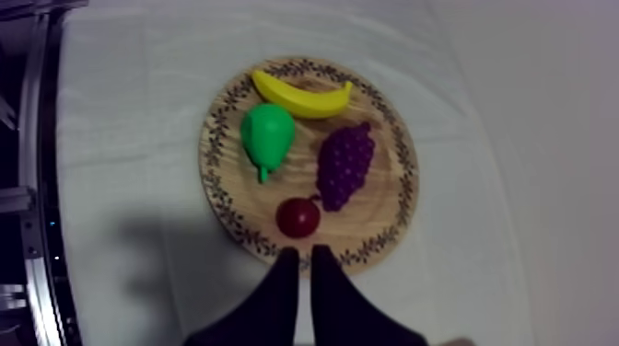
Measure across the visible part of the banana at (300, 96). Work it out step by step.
Actual span ≈ 11.9 cm
Opposite edges: (259, 91), (347, 102)
Span in the image = √((347 − 259)² + (102 − 91)²) = 89 px
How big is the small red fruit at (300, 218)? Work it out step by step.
Actual span ≈ 4.9 cm
Opposite edges: (276, 218), (320, 218)
Span in the image = 320 − 276 = 44 px
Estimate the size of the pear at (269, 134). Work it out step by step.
Actual span ≈ 7.1 cm
Opposite edges: (256, 105), (281, 161)
Span in the image = √((281 − 256)² + (161 − 105)²) = 61 px
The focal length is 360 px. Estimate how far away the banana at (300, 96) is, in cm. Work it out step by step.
Distance from the camera = focal length × actual span / span in the image = 360 × 11.9 / 89 = 48.1 cm
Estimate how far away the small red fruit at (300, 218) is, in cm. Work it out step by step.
Distance from the camera = focal length × actual span / span in the image = 360 × 4.9 / 44 = 40.1 cm
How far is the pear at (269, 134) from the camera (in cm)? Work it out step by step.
Distance from the camera = focal length × actual span / span in the image = 360 × 7.1 / 61 = 41.9 cm
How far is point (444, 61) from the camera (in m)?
0.618
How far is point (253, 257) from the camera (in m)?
0.405
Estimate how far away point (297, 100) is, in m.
0.441
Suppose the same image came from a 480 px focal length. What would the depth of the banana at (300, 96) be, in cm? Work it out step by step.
Distance from the camera = focal length × actual span / span in the image = 480 × 11.9 / 89 = 64.2 cm
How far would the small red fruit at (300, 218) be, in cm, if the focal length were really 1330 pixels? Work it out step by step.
Distance from the camera = focal length × actual span / span in the image = 1330 × 4.9 / 44 = 148.1 cm
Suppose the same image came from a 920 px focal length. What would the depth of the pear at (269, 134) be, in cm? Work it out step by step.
Distance from the camera = focal length × actual span / span in the image = 920 × 7.1 / 61 = 107.1 cm
